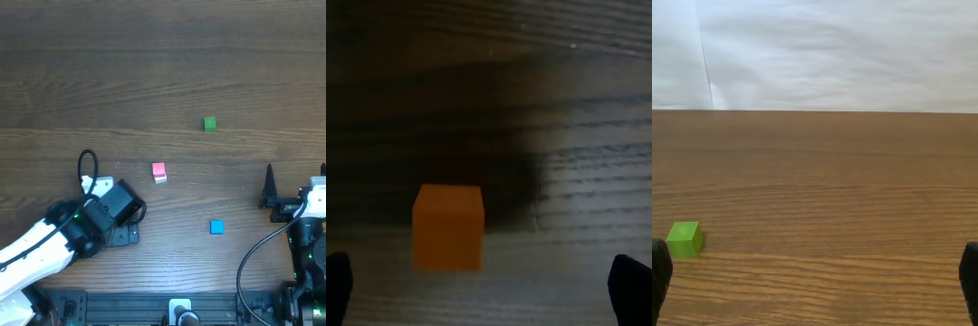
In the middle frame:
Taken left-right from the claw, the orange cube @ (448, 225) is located 10 millimetres left.
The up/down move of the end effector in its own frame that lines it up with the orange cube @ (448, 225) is 10 millimetres up.
